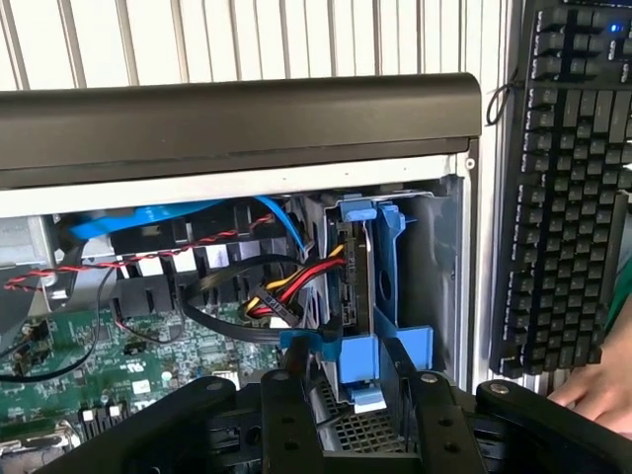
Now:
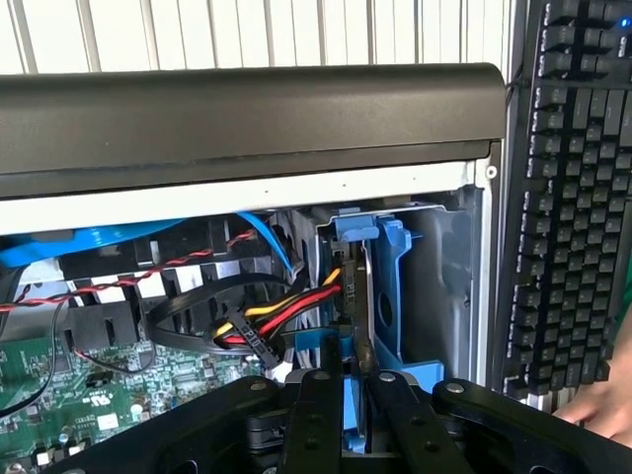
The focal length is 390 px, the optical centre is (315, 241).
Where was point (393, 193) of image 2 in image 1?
[388, 180]
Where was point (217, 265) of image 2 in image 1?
[240, 244]
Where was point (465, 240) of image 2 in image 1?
[451, 222]
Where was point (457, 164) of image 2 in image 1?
[441, 157]
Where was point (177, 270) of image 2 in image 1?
[207, 248]
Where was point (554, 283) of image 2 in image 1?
[547, 270]
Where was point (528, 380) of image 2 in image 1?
[523, 361]
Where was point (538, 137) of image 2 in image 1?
[531, 135]
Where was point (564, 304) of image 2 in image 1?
[556, 290]
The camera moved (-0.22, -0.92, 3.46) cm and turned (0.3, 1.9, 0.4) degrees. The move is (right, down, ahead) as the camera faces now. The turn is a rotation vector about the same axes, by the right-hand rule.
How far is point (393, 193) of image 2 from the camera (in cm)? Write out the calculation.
In image 1: (388, 180)
Lens distortion: small
Without the rotation = (388, 180) rotated by (-0.3, -1.9, -0.4) degrees = (374, 182)
Disparity in x = 374 − 393 = -19 px
Pixels from centre = 374 − 315 = 59 px
Depth = (focal length × move right − pixels from centre × move ahead) / disparity = (390 × (-0.22) − 59 × 3.46) / (-19) = (-85.8 − 204.14) / (-19) = -289.94 / (-19) = 15.3 cm
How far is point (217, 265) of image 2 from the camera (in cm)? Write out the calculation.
In image 1: (240, 244)
Lens distortion: small
Without the rotation = (240, 244) rotated by (-0.3, -1.9, -0.4) degrees = (227, 247)
Disparity in y = 247 − 265 = -18 px
Pixels from centre = 247 − 241 = 6 px
Depth = (focal length × move down − pixels from centre × move ahead) / disparity = (390 × (-0.92) − 6 × 3.46) / (-18) = (-358.8 − 20.76) / (-18) = -379.56 / (-18) = 21.1 cm
